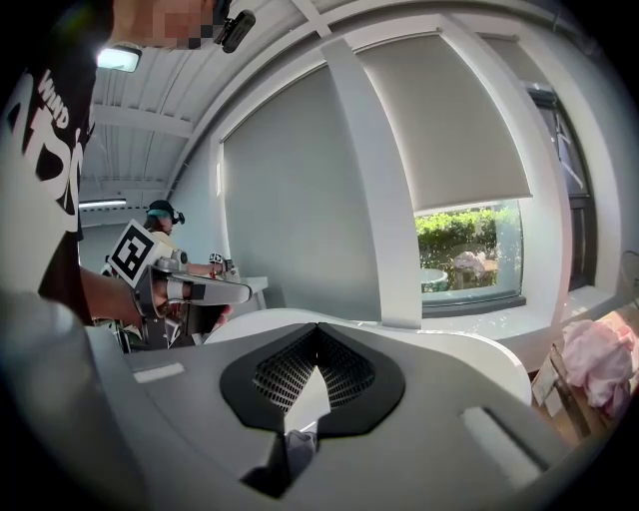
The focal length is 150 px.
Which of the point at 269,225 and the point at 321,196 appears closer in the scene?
the point at 321,196

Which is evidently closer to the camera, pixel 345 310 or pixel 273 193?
pixel 345 310

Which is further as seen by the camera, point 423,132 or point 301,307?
point 301,307

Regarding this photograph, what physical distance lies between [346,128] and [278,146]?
22.95 inches

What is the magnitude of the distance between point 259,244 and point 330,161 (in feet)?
2.92

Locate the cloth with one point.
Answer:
(296, 446)

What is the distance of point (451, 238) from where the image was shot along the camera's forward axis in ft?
2.54

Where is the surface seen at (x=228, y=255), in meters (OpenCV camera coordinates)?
(-1.032, 0.042, 1.531)

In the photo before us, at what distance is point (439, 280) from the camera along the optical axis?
2.753ft

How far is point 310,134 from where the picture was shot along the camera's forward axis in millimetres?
919

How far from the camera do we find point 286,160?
104.1cm

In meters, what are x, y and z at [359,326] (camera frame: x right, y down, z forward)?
(0.201, 0.390, 0.718)

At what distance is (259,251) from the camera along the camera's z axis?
1.29 meters

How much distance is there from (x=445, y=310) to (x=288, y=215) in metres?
1.26

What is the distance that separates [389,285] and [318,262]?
0.50 m

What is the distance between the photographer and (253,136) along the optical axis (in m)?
1.19

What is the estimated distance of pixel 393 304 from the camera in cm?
67.5

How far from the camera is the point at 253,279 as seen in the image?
1119 mm
